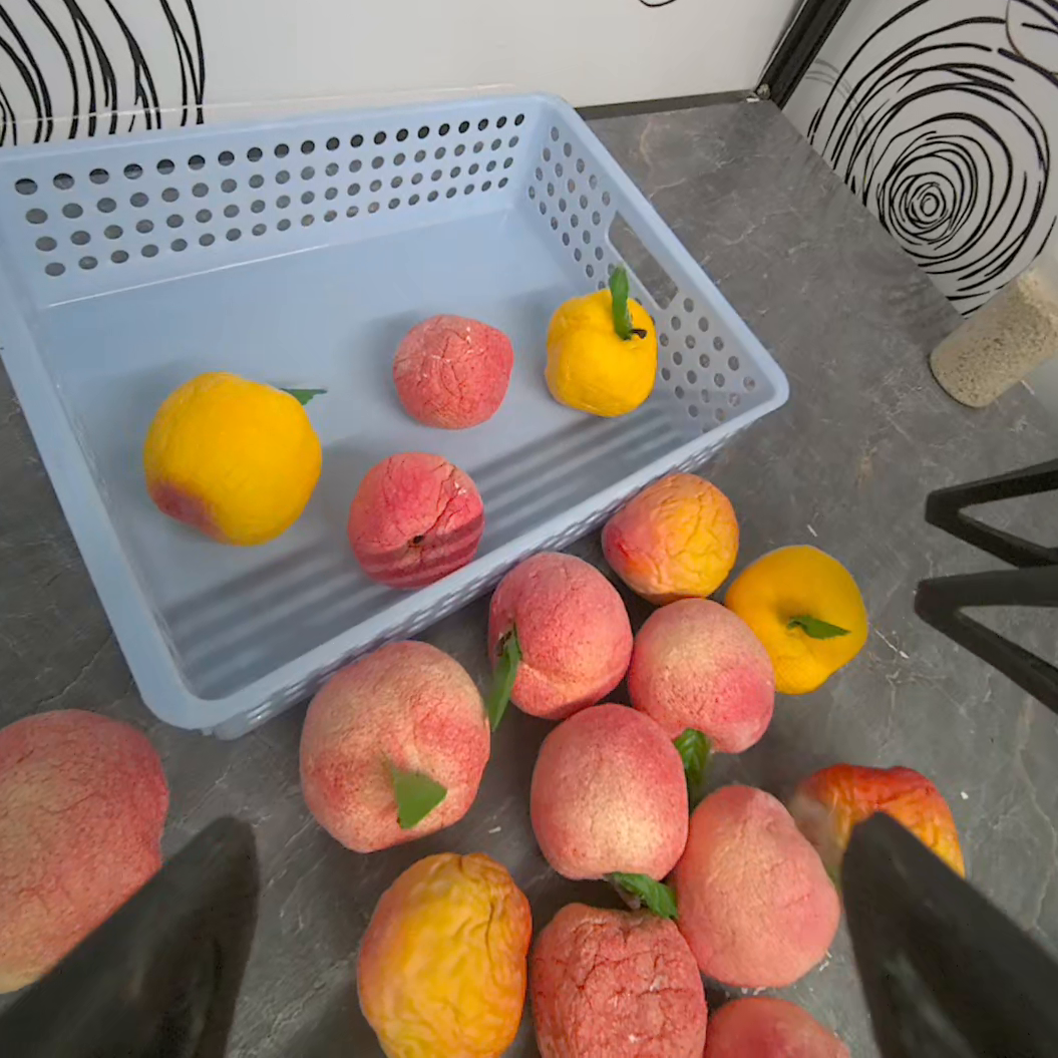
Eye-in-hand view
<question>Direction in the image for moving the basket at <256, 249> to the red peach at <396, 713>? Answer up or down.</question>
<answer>down</answer>
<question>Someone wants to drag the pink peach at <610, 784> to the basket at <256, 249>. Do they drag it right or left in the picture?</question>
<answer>left</answer>
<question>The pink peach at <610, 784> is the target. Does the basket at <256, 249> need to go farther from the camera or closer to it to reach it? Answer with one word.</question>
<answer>closer</answer>
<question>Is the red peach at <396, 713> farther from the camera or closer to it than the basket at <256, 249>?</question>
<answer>closer</answer>
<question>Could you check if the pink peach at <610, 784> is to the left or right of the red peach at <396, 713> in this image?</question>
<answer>right</answer>
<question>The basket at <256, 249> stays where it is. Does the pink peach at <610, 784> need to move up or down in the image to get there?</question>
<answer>up</answer>
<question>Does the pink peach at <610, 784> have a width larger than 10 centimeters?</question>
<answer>no</answer>
